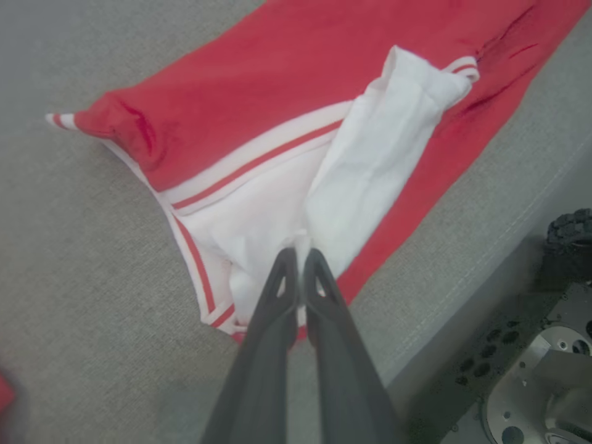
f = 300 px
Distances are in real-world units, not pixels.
How much distance lies between the spot at pixel <95, 296> and the spot at pixel <84, 80>, point to point? Around 0.128 m.
Compute the depth of the spot at pixel <315, 38> in camera coordinates. 0.171 m, roughly.
Say how far the spot at pixel <304, 92> is from the spot at pixel <35, 408>. Roughly 0.205 m.
